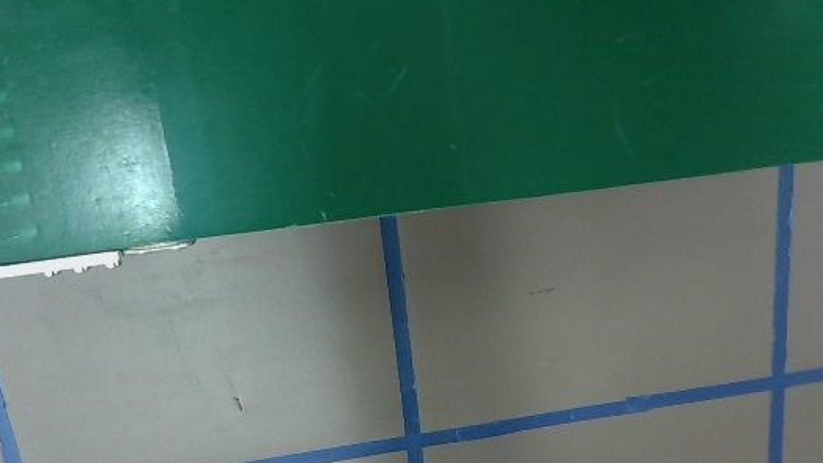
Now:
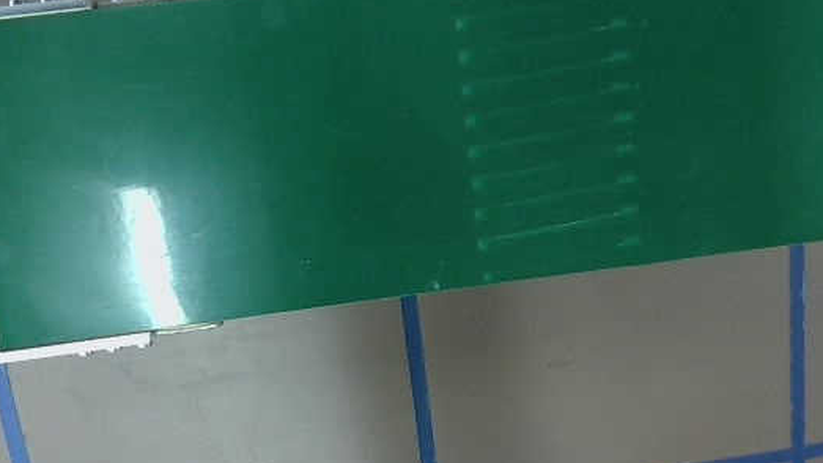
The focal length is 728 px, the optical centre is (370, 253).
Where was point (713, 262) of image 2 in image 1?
[701, 187]
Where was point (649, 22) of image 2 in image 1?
out of view
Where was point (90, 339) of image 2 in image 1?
[54, 258]
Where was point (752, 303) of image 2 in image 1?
[739, 229]
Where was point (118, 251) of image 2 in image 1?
[81, 165]
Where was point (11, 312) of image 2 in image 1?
out of view
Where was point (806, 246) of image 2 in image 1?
[796, 169]
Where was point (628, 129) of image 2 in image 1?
[617, 41]
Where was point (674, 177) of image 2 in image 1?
[663, 92]
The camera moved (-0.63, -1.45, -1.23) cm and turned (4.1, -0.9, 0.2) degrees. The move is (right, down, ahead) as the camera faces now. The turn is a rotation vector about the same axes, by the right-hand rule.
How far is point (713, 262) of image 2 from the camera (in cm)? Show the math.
In image 1: (701, 187)
Lens distortion: small
With the camera's turn undone = (701, 187) rotated by (-4.1, 0.9, -0.2) degrees = (713, 238)
Disparity in y = 238 - 262 = -24 px
Pixels from centre = 238 - 253 = -15 px
Depth = (focal length * move down - pixels from centre * move ahead) / disparity = (728 * (-1.45) - (-15) * (-1.23)) / (-24) = (-1055.6 - 18.45) / (-24) = -1074.05 / (-24) = 44.8 cm
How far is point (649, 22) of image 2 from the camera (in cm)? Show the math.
In image 1: out of view, so can't triangulate
Estimated depth ≈ 34.8 cm
